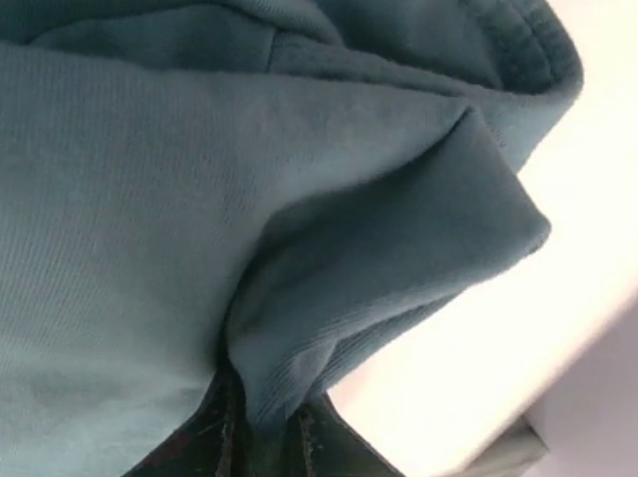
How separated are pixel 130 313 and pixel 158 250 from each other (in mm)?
14

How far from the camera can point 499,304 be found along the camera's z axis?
0.800 ft

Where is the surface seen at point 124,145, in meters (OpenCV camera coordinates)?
(-0.029, -0.014, 0.096)

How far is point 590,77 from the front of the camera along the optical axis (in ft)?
0.543

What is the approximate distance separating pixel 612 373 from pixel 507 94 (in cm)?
32.8

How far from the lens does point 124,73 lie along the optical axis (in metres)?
0.092

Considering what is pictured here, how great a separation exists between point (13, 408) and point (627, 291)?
0.858ft

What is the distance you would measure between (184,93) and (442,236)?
0.051 metres

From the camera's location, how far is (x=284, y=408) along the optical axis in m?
0.106

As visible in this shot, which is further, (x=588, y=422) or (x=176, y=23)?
(x=588, y=422)

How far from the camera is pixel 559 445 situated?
43.4cm

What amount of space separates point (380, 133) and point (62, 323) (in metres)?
0.065

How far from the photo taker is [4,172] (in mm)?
90

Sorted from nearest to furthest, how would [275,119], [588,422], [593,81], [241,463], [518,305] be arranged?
[241,463]
[275,119]
[593,81]
[518,305]
[588,422]

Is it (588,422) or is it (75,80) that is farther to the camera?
(588,422)

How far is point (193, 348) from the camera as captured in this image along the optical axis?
124mm

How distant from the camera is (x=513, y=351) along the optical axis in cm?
28.8

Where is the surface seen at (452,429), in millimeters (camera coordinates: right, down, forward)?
(70, 101, 333)

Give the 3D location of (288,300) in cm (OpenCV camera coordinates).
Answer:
(-0.6, 1.2, 11.8)

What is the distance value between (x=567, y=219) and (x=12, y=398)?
0.178 m

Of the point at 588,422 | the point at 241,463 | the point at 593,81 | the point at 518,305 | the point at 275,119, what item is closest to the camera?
the point at 241,463

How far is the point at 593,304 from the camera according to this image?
0.940 ft

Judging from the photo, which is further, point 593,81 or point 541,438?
point 541,438
